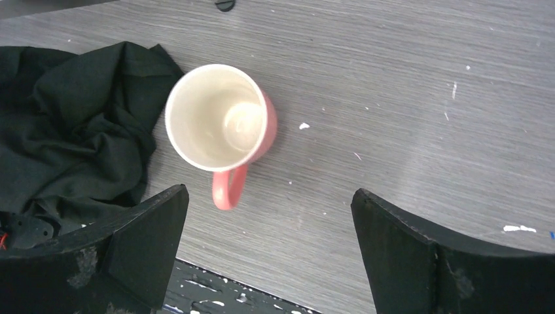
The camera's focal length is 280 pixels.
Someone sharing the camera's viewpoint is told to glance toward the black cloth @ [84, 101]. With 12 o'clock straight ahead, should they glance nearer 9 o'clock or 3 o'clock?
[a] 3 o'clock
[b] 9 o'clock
[b] 9 o'clock
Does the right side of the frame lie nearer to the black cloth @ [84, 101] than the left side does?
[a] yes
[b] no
[b] no
